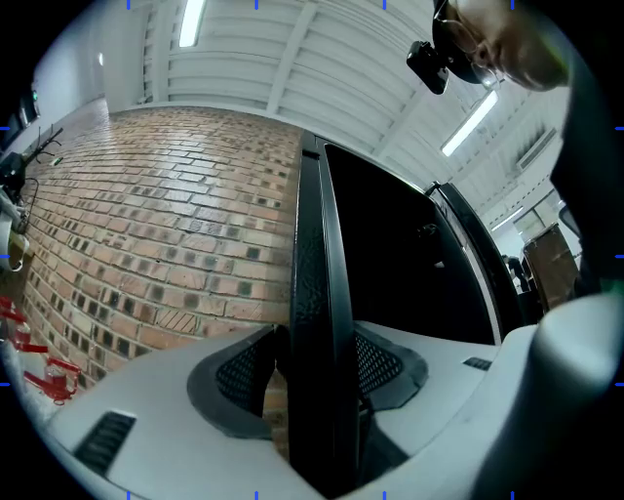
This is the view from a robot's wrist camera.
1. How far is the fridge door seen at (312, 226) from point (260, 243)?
Somewhere around 15.7 inches.
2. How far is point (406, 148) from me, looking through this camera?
Close to 65.2 inches.
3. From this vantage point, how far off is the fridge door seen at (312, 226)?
The depth is 4.4 inches.
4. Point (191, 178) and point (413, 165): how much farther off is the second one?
Point (413, 165) is 54.3 inches farther back.
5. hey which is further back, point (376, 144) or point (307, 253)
Point (376, 144), I'd say.
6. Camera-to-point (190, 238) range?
Roughly 15.1 inches from the viewpoint.
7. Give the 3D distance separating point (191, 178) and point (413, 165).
I'd say 105.3 inches.
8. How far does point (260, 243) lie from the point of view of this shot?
Somewhere near 18.5 inches.
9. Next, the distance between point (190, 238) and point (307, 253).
Somewhere around 18.7 inches.
